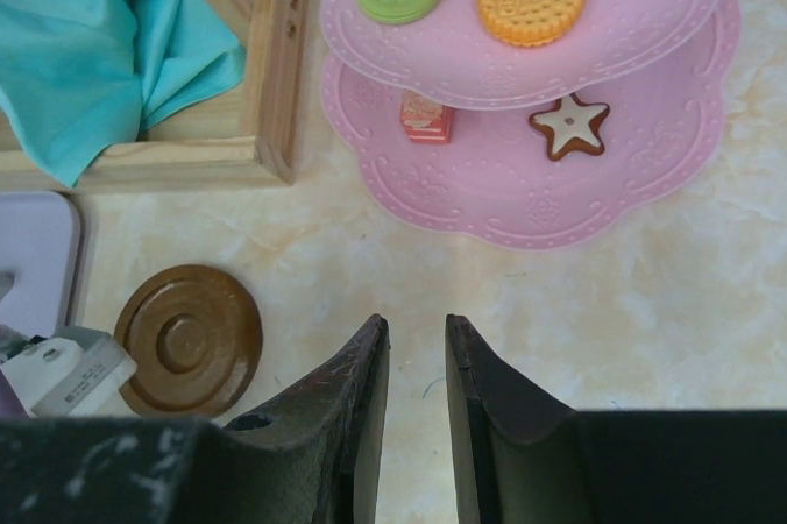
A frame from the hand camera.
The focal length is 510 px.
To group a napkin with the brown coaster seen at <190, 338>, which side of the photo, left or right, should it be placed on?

Left

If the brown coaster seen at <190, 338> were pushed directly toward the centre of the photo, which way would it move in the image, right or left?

Right

